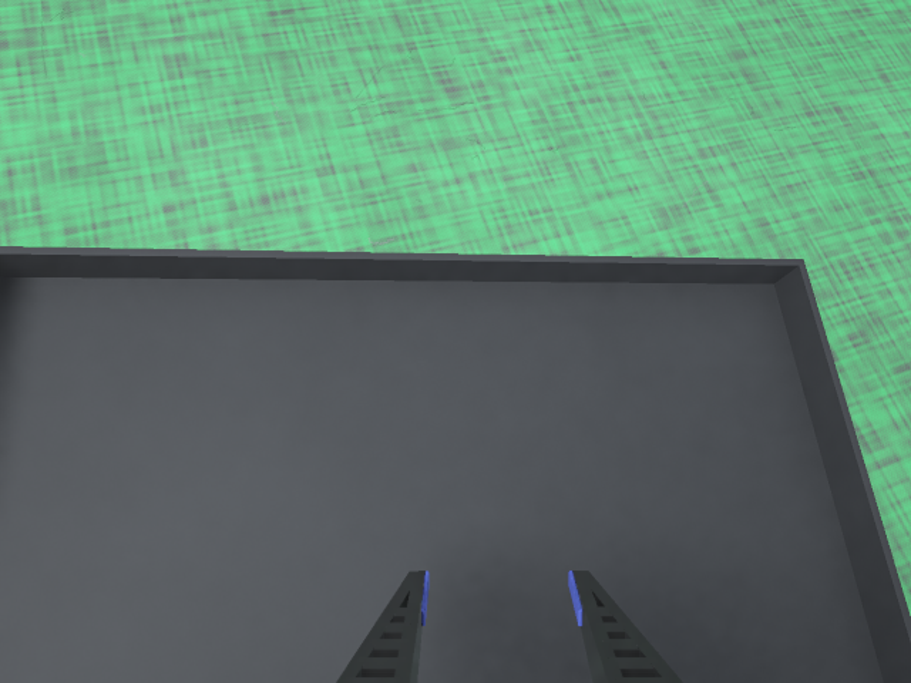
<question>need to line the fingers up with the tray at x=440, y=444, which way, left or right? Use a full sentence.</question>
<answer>Relative to the end effector, the tray falls on the left.</answer>
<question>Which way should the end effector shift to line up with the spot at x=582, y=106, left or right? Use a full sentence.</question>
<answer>In this image, the spot at x=582, y=106 sits on the gripper's right.</answer>
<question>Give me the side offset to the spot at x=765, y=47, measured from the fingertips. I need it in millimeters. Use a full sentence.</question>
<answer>Laterally, the spot at x=765, y=47 lies away from the gripper tips by 148 millimeters right.</answer>
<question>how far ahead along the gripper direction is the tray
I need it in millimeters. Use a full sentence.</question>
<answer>Measured along the approach axis, the fingertips are short of the tray by 54 millimeters.</answer>
